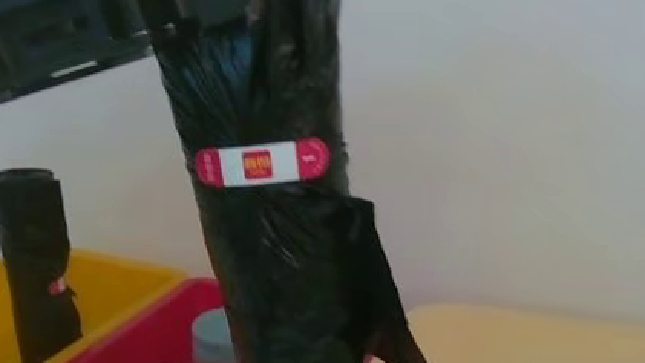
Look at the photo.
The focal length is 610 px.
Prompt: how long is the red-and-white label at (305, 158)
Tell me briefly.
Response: 36 millimetres, roughly.

